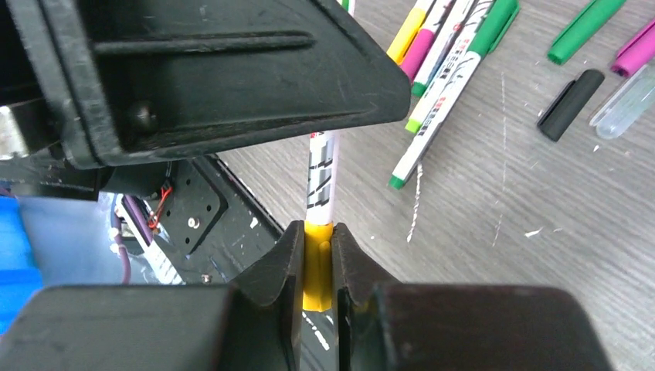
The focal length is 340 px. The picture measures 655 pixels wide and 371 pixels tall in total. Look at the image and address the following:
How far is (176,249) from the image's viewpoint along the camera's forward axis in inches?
12.92

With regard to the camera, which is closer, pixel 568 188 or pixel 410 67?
pixel 568 188

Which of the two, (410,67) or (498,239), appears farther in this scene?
(410,67)

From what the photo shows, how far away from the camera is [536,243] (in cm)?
19.1

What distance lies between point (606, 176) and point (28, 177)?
366 millimetres

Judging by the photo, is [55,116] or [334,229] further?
[334,229]

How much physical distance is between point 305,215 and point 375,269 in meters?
0.180

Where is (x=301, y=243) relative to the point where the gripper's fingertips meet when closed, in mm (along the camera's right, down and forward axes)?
(-5, 0, -34)

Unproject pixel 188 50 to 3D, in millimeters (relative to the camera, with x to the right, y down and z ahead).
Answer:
(-32, -33, 78)

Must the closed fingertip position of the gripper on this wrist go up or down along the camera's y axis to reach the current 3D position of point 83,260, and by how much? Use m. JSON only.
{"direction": "down", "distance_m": 0.069}

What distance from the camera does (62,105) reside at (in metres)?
0.068

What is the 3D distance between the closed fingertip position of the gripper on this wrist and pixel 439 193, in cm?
10.7

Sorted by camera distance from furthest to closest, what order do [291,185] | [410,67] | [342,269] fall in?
[291,185]
[410,67]
[342,269]

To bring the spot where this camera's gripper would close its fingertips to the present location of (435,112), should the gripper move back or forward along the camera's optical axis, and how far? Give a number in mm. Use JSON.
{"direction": "forward", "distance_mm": 67}

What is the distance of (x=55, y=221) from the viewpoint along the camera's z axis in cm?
45.4

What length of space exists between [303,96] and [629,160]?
0.617ft

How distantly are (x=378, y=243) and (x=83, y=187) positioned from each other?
0.770 feet

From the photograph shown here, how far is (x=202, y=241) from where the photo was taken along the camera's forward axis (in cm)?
31.5

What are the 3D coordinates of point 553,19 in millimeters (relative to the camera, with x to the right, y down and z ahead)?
(139, -103, 200)

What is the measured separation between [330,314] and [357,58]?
20.2cm

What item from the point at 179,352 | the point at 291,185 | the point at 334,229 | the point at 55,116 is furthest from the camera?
the point at 291,185

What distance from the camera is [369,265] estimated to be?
92 millimetres

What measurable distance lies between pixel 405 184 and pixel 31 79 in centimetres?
19.8

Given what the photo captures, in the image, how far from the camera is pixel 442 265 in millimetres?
213

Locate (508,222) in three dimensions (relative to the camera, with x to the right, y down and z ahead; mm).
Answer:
(111, 19, 199)

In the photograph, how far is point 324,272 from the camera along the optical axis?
124 mm

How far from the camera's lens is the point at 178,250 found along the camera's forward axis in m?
0.326
